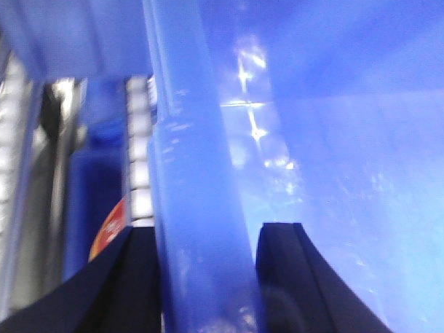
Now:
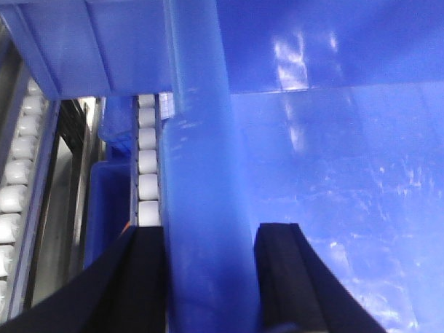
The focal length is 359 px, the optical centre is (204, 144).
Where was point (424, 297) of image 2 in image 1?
[425, 265]
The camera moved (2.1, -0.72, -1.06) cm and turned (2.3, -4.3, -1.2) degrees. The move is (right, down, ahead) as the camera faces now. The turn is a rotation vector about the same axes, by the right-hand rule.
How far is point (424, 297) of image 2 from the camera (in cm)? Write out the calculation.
Match in image 1: (425, 265)
Lens distortion: small
With the camera's turn undone = (425, 265) rotated by (-2.3, 4.3, 1.2) degrees = (465, 293)
Shift in x = 465 - 424 = 41 px
Pixels from centre = 465 - 204 = 261 px
Depth = (focal length * move right - pixels from centre * move ahead) / shift = (359 * 2.1 - 261 * (-1.06)) / 41 = (753.9 - (-276.66)) / 41 = 1030.56 / 41 = 25.1 cm
